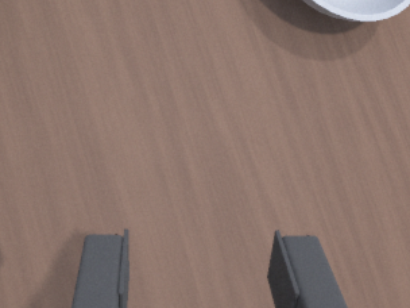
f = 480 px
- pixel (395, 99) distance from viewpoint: 0.25 meters
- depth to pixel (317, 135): 0.23 meters
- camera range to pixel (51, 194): 0.18 meters
